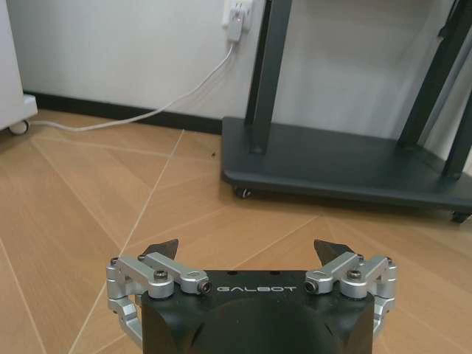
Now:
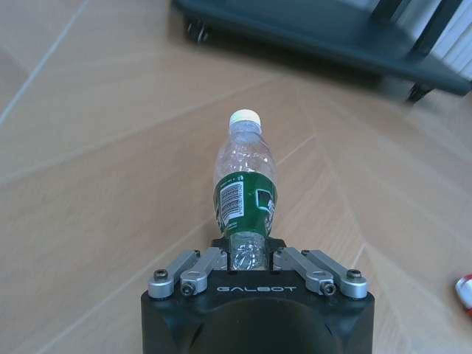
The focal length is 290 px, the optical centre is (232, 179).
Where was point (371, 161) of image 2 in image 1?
[414, 301]
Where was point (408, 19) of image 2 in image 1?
[433, 144]
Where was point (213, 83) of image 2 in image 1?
[256, 237]
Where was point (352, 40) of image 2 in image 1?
[377, 180]
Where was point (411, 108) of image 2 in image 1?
[457, 231]
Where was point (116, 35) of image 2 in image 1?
[181, 204]
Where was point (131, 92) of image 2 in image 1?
[191, 256]
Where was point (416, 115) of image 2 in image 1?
[463, 238]
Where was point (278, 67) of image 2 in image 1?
[313, 209]
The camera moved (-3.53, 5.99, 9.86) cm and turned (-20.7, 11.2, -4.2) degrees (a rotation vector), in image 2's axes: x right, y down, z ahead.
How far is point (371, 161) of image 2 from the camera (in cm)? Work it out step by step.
In image 1: (414, 301)
Lens distortion: small
Without the rotation = (414, 301) rotated by (20.7, -11.2, 4.2) degrees = (328, 193)
Disparity in x = 328 - 371 = -43 px
Pixels from centre = 328 - 232 = 96 px
Depth = (focal length × move right - pixels from centre × move ahead) / disparity = (290 × (-3.53) - 96 × 9.86) / (-43) = (-1023.7 - 946.56) / (-43) = -1970.26 / (-43) = 45.8 cm
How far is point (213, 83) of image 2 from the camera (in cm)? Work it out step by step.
In image 1: (256, 237)
Lens distortion: small
Without the rotation = (256, 237) rotated by (20.7, -11.2, 4.2) degrees = (198, 130)
Disparity in y = 130 - 83 = 47 px
Pixels from centre = 130 - 179 = -49 px
Depth = (focal length × move down - pixels from centre × move ahead) / disparity = (290 × 5.99 - (-49) × 9.86) / 47 = (1737.1 - (-483.14)) / 47 = 2220.24 / 47 = 47.2 cm
